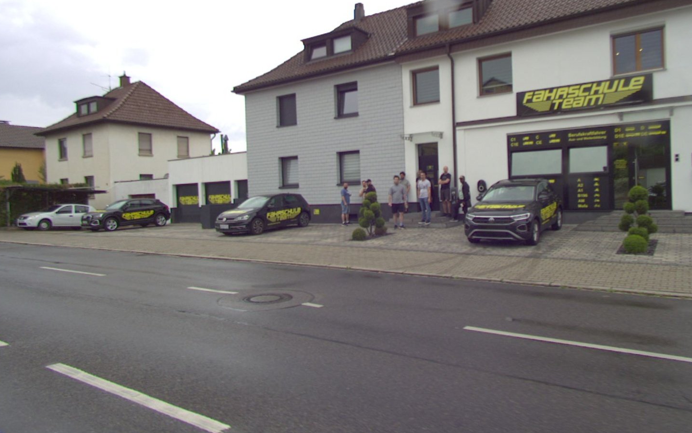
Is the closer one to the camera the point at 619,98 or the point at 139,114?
the point at 619,98

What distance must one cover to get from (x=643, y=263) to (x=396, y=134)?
37.1ft

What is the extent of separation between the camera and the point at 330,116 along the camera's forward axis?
2080 cm

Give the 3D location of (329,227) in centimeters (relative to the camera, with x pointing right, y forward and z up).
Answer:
(-65, 1959, -43)

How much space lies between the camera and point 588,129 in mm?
14732

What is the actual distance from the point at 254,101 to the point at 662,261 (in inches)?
752

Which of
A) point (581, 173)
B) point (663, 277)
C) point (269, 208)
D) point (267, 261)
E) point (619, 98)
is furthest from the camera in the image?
point (269, 208)

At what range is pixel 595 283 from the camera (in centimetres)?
789

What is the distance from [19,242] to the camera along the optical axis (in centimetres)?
2171

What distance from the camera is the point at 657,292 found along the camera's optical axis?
7101 mm

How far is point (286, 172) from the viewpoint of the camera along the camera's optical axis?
75.4 feet

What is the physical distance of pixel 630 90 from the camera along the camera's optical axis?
45.5 ft

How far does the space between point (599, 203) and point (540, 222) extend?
4.13 metres

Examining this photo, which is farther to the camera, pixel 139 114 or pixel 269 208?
pixel 139 114

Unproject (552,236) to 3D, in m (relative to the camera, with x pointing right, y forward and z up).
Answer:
(5.70, 12.94, -0.53)

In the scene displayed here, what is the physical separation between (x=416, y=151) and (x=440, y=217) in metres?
2.93

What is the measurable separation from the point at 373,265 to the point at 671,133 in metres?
9.88

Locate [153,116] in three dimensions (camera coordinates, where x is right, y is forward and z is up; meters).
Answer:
(-13.82, 35.12, 7.02)

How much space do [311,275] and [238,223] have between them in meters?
7.95

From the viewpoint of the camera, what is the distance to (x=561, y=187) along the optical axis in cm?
1536

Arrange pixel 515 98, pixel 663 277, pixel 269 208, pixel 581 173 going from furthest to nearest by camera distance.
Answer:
pixel 269 208 → pixel 515 98 → pixel 581 173 → pixel 663 277

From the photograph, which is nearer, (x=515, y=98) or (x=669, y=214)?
(x=669, y=214)

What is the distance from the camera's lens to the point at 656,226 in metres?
10.6
